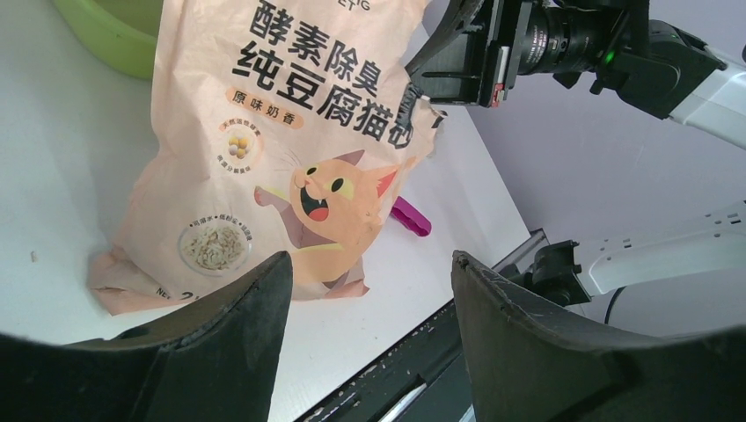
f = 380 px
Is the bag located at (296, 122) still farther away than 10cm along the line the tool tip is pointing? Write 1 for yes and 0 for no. 1
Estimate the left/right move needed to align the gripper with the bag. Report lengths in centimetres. left 5.5cm
